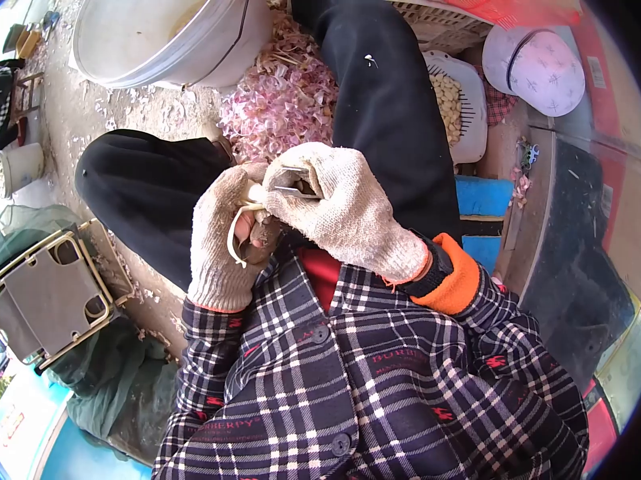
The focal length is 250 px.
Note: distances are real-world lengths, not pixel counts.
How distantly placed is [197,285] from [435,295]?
21.3 cm

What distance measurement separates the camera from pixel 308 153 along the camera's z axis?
161 millimetres

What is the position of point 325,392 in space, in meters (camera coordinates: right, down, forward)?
(0.005, 0.094, 0.132)

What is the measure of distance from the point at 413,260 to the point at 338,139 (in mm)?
184

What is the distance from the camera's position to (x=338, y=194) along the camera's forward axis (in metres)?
0.16

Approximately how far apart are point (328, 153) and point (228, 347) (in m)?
0.21

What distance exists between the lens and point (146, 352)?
1154 mm

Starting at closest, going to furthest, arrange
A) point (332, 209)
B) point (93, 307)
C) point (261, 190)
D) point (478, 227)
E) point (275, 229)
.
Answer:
point (332, 209)
point (261, 190)
point (275, 229)
point (478, 227)
point (93, 307)

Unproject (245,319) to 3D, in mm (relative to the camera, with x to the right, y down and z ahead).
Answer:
(-78, 85, 244)

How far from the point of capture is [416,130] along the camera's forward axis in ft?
0.74

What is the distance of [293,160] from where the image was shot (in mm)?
162

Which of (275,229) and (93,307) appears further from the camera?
(93,307)

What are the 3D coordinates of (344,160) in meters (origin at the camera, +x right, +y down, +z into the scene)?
(0.017, -0.053, 0.159)

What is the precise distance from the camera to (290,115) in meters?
0.47

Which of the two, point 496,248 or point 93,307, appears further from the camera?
point 93,307

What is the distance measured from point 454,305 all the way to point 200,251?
230 millimetres

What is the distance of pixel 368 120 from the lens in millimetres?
248

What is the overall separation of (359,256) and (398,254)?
3.3 centimetres

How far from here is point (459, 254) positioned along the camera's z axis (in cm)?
20.0

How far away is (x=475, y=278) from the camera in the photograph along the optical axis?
0.636 ft

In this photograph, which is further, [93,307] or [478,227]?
[93,307]

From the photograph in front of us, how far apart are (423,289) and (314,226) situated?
115 millimetres

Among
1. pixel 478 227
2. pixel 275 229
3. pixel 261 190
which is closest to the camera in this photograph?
pixel 261 190
